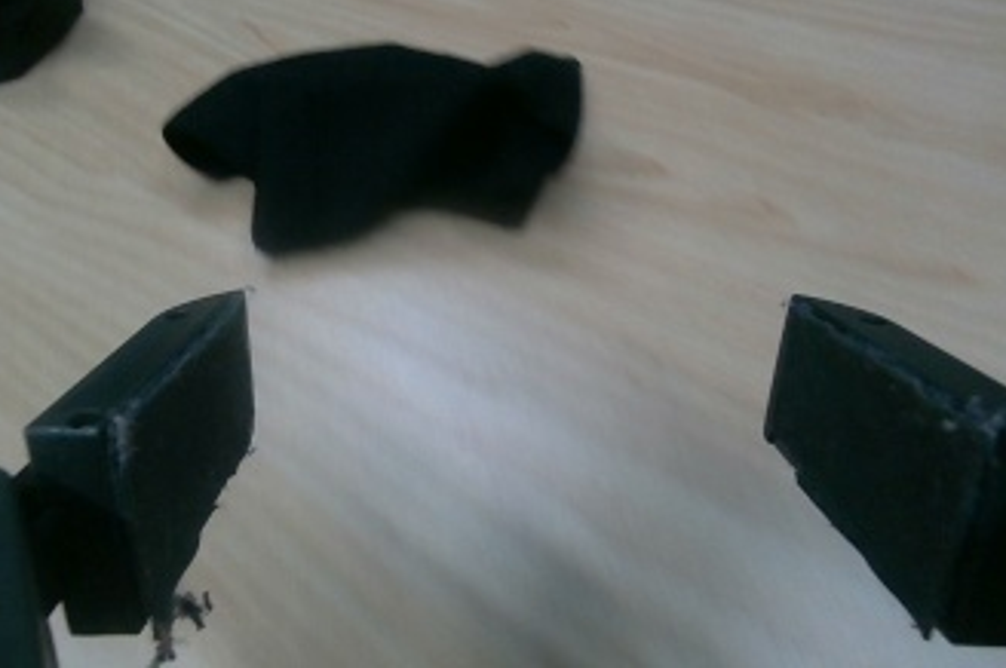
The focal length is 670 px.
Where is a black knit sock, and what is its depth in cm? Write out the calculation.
Pixel: (366, 130)
Opposite edges: (192, 165), (579, 120)
Size in the image = sqrt((579 - 192)^2 + (165 - 120)^2) = 390 px
Physical size: about 12.9 cm
Distance from the camera = focal length * physical size / size in the image = 670 * 12.9 / 390 = 22.2 cm
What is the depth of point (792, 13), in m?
0.26
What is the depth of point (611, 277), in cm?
18.5
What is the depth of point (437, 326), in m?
0.18
